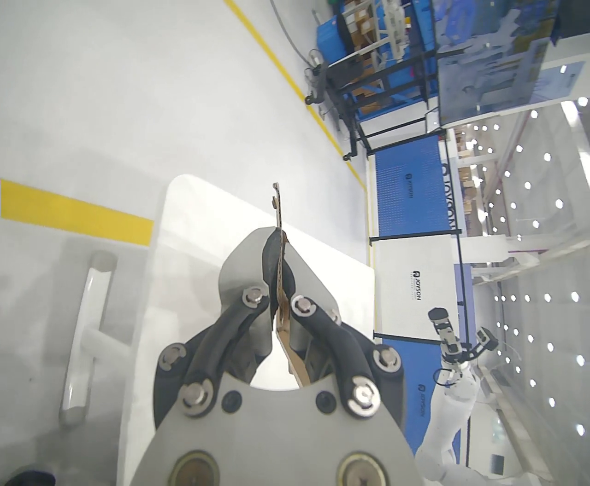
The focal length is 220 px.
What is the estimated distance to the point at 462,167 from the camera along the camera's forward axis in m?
3.369

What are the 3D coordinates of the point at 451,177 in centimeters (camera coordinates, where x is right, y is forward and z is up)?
(247.7, 310.2, 100.6)

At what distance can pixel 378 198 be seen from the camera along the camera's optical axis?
364.1cm

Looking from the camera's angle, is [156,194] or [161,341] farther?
[156,194]

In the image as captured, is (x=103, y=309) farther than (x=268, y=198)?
No

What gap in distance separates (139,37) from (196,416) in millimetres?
1273

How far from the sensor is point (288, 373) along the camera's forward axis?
404mm

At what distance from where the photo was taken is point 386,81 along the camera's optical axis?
2.311 metres

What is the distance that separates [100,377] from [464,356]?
1.112m

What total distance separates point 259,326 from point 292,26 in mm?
2694

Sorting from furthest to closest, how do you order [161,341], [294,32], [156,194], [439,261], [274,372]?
[439,261] > [294,32] > [156,194] > [274,372] > [161,341]

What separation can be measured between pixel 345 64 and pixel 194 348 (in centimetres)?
257.5

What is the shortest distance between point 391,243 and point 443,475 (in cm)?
310.3

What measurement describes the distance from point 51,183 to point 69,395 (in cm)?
60.4

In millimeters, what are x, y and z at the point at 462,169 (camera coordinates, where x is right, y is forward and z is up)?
(2871, 3359, 1229)

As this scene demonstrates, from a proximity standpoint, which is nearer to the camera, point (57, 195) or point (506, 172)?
point (57, 195)

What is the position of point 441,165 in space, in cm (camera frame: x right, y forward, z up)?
(237.2, 316.6, 120.2)

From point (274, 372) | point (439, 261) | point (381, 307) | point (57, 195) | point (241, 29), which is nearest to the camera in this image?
point (274, 372)

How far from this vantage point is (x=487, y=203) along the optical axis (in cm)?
352.8

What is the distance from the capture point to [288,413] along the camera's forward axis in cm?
5.6

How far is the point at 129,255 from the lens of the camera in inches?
29.40

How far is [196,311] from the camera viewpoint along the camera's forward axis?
0.247 metres

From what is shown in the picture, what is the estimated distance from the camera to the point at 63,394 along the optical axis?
557 mm
